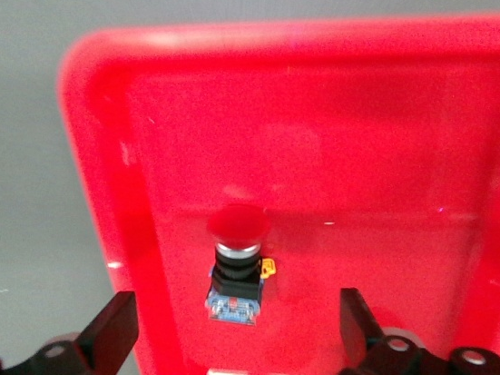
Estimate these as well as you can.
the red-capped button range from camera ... 24cm
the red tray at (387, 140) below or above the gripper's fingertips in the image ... above
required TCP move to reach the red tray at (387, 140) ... right 8cm, up 8cm, forward 5cm
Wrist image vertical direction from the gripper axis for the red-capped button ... up
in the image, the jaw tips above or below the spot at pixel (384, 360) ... above
